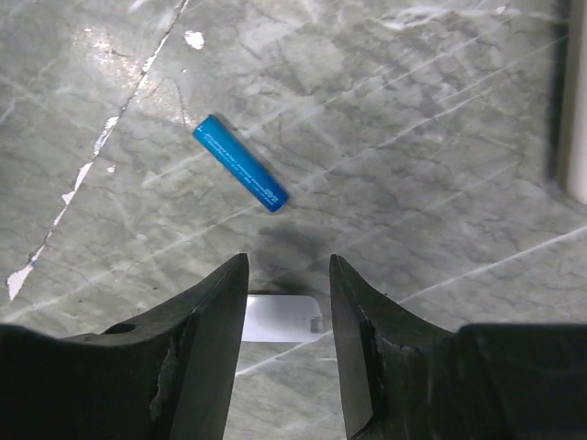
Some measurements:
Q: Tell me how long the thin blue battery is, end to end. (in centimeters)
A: 4.4cm
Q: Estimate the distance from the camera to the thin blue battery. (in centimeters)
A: 13.5cm
